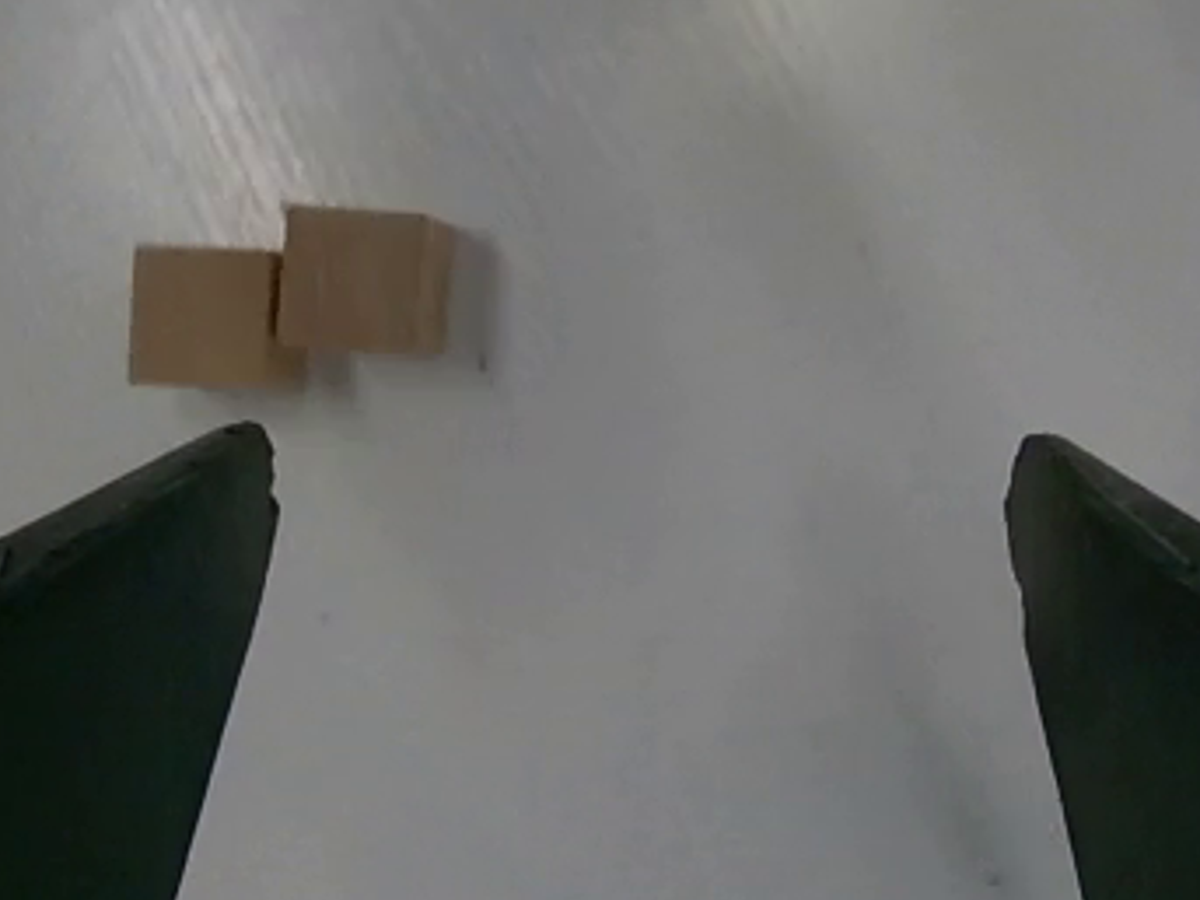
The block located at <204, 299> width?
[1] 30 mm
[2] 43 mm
1
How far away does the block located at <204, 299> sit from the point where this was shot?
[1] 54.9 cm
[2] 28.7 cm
2
